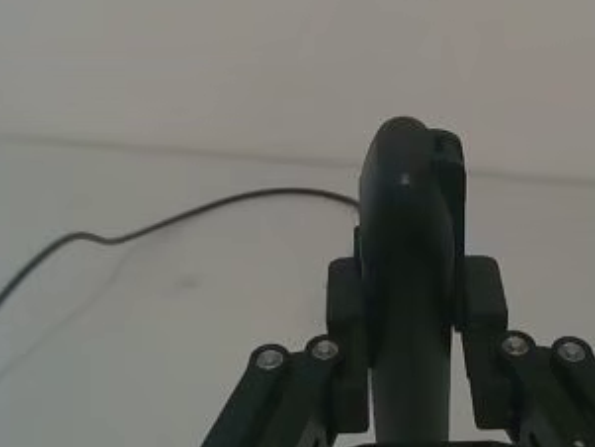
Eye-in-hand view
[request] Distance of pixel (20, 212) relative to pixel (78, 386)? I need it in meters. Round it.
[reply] 0.25
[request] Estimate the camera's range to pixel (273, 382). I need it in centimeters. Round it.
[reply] 15
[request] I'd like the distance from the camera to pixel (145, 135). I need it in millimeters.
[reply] 778
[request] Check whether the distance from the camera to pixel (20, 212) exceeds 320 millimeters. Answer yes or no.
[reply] yes
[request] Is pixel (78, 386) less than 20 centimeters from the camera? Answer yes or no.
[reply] no
